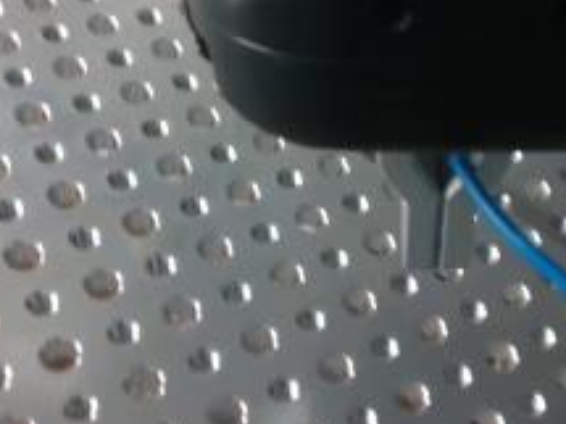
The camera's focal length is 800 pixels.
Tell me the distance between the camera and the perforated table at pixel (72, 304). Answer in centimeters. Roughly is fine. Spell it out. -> twenty centimetres
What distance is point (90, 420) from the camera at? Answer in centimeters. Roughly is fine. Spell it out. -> eighteen centimetres
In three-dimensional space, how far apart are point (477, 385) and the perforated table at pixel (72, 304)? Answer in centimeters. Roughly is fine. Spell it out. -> ten centimetres
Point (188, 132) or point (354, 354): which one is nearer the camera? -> point (354, 354)
